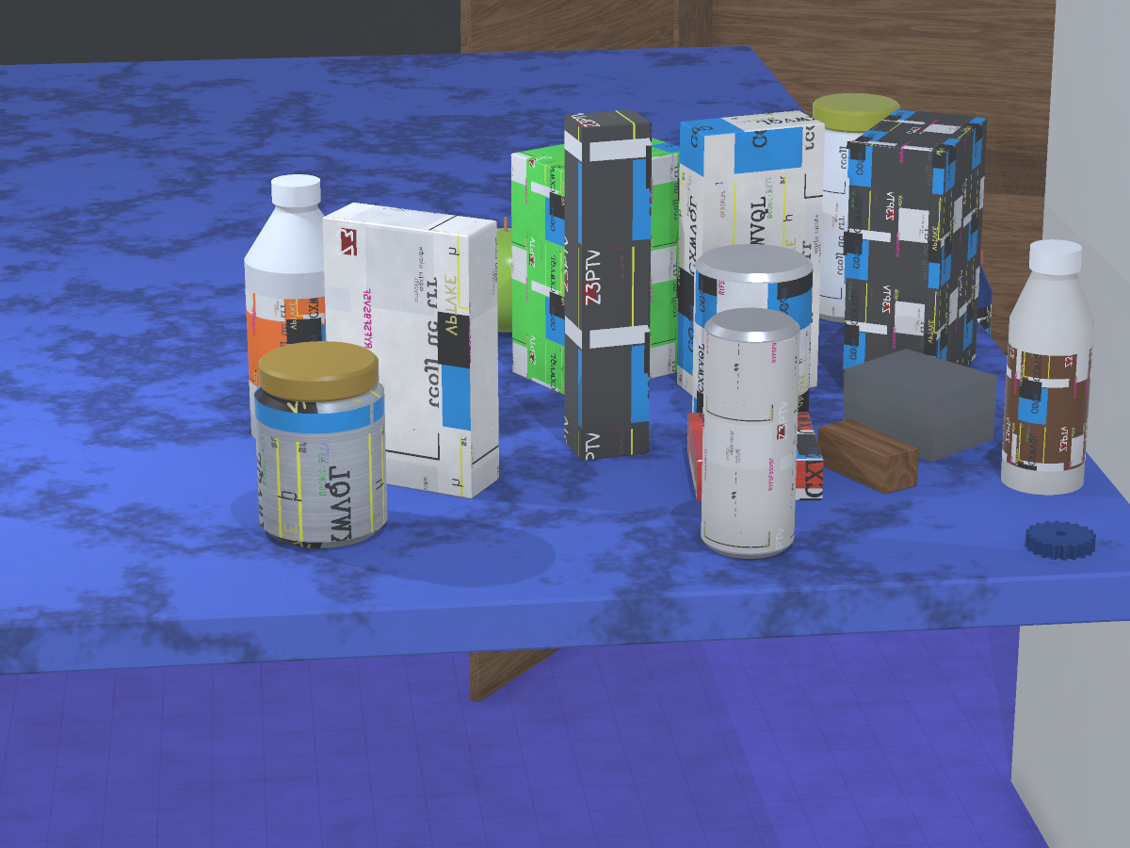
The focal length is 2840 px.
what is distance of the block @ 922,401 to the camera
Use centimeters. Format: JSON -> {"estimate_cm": 174}
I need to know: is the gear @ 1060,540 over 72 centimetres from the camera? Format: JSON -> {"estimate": true}
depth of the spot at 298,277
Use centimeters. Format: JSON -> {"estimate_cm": 173}
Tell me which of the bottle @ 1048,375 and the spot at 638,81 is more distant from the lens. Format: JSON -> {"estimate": "spot at 638,81"}
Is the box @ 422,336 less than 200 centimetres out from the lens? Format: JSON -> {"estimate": true}
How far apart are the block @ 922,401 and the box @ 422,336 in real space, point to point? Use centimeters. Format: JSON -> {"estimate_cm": 31}
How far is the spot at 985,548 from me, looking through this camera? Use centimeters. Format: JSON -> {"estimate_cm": 161}
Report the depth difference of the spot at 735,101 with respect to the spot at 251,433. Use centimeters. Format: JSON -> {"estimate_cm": 86}
